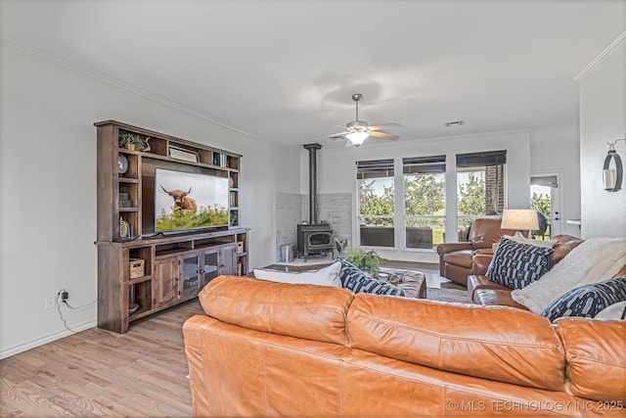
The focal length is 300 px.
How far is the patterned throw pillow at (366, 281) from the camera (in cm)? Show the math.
Endpoints: (337, 260), (405, 295)
Real size ≈ 40.5 cm
Size in pixels = √((405 − 337)² + (295 − 260)²) = 76 px
Depth = focal length × real size ÷ size in pixels = 300 × 40.5 ÷ 76 = 159.9 cm
